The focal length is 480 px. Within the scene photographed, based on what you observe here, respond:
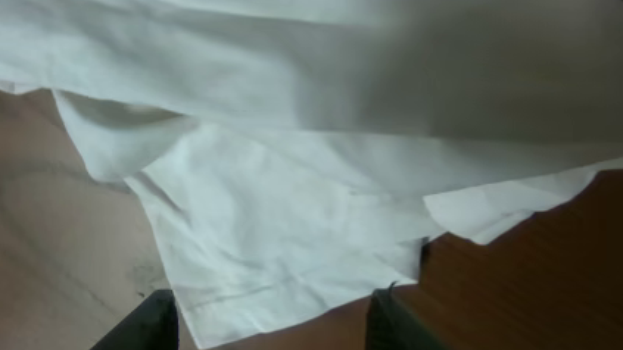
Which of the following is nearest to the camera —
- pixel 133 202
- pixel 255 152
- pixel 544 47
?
pixel 544 47

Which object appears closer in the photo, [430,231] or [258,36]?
[258,36]

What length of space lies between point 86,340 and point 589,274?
0.872ft

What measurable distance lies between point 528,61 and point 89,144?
0.19 meters

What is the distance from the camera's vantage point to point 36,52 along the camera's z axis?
0.20 m

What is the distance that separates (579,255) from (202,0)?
20.6cm

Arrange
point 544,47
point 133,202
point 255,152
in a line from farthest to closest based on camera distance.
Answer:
point 133,202, point 255,152, point 544,47

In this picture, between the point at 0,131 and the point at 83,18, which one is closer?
the point at 83,18

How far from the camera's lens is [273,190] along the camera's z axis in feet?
0.73

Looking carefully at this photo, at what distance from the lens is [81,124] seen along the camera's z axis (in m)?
0.21

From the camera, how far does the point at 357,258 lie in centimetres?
23.9

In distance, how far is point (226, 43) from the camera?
0.621 feet

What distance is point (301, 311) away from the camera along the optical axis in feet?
0.83

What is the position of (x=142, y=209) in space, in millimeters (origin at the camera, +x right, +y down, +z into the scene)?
(-85, 17, 235)

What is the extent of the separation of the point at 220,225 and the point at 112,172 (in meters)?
0.06

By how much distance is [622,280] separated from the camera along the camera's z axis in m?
0.24

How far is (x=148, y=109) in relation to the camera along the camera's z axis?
20.7 cm

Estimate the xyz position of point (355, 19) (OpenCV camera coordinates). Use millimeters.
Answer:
(17, -60, 182)

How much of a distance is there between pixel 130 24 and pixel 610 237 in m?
0.23

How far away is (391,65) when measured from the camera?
0.594 ft

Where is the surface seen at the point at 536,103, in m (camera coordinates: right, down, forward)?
(0.084, -0.027, 0.186)

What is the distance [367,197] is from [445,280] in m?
0.06
